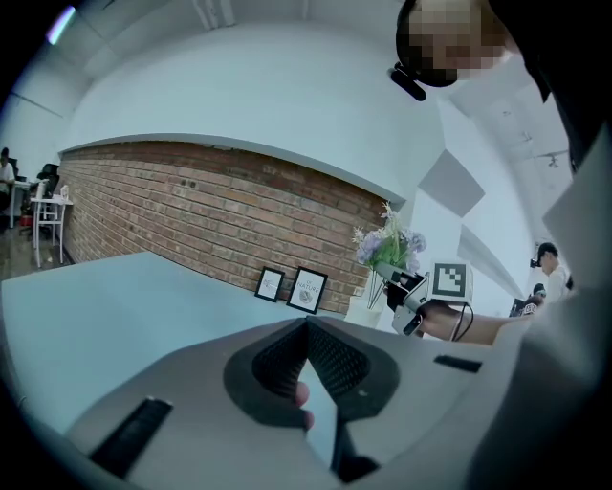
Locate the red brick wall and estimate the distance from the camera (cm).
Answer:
(191, 206), 64.0 cm

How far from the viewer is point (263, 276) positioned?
0.684 metres

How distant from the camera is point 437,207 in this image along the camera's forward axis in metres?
0.564

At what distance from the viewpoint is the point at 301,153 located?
0.545 metres

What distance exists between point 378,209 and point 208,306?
0.923 metres

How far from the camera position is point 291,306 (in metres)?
0.675

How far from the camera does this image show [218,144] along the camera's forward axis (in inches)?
22.37

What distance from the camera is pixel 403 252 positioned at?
10.26 inches

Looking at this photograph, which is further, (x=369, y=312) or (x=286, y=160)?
(x=286, y=160)

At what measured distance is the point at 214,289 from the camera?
1.930ft

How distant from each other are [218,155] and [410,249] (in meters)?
0.923

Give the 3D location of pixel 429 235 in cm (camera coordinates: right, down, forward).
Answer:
(59.4, -4.9, 56.7)

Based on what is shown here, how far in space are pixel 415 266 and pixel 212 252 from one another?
0.822 meters

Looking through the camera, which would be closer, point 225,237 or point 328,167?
point 328,167

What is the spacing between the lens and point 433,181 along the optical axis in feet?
1.654

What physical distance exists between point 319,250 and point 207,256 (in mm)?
586

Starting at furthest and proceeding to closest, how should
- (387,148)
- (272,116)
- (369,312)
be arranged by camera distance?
(387,148) > (272,116) > (369,312)

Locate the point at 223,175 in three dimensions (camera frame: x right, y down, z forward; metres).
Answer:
(-0.428, -0.366, 0.646)
